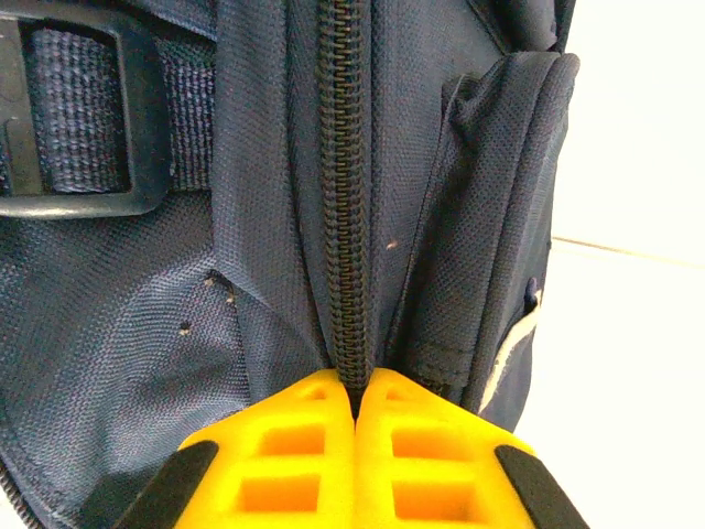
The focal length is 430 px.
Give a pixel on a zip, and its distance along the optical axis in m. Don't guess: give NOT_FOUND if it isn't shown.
(345, 198), 0.08 m
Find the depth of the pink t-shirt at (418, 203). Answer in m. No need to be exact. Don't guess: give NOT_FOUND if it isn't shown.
NOT_FOUND
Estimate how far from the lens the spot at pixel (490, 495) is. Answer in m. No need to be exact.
0.05 m.
